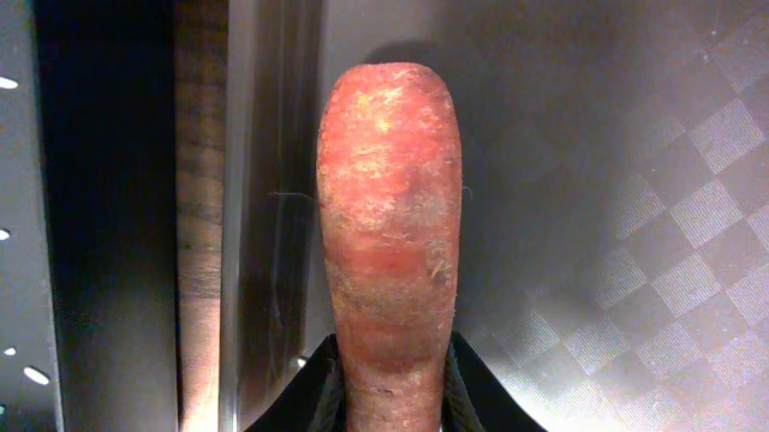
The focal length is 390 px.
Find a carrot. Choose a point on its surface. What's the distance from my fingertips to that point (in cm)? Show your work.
Where the fingertips would meet: pixel (383, 355), depth ≈ 9.5 cm
Carrot: pixel (388, 143), depth ≈ 6.7 cm
Ahead = object depth - fingertip depth = 6.7 - 9.5 = -2.8 cm
Right of the fingertips ≈ 0.1 cm
Down from the fingertips ≈ -4.6 cm
Distance = √(ahead² + right² + down²) = √((-2.8)² + 0.1² + (-4.6)²) = 5.4 cm
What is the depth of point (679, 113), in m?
0.083
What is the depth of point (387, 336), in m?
0.074
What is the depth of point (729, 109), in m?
0.082
